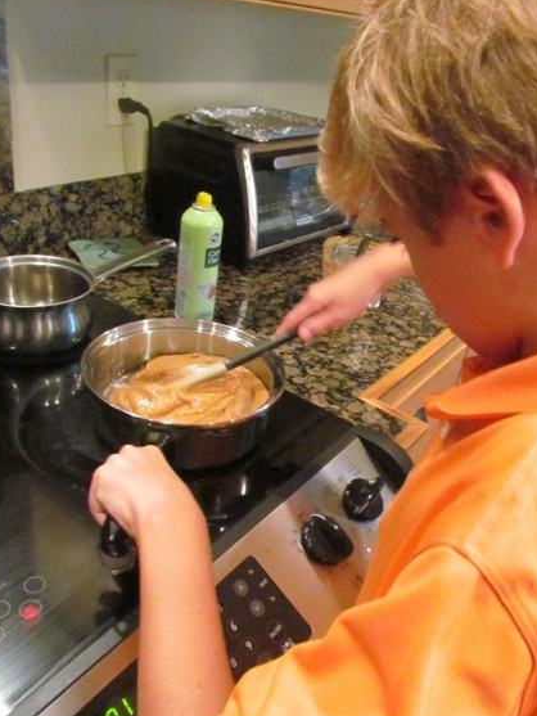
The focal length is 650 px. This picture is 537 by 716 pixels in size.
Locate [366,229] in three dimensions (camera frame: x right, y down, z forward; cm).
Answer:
(22, -29, 144)

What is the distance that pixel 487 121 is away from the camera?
389mm

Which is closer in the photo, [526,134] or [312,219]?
[526,134]

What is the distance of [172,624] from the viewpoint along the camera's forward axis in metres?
0.52

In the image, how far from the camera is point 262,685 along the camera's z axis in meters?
0.40

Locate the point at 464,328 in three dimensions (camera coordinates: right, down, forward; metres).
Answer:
(0.15, -0.02, 0.49)

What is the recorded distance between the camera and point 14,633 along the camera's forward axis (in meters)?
0.53

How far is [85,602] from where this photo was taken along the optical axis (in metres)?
0.57

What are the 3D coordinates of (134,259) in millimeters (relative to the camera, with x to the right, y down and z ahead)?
(-212, -156, 1016)

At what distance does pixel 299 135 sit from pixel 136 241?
39cm

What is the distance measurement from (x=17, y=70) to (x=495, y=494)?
1035mm

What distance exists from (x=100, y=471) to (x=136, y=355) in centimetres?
31

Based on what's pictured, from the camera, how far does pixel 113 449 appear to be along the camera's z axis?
75cm

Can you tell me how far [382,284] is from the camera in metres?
1.01

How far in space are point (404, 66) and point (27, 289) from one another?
0.73 meters

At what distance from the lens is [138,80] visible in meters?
1.26

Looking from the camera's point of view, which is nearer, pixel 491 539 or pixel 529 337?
pixel 491 539

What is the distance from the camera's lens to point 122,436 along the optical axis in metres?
0.72

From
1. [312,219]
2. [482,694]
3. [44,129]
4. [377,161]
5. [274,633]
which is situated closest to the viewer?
[482,694]

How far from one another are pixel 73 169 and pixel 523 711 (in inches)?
44.5

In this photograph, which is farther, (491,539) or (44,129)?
(44,129)

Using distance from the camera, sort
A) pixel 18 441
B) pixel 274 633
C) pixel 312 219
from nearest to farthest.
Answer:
pixel 274 633, pixel 18 441, pixel 312 219

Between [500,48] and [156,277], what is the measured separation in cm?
91
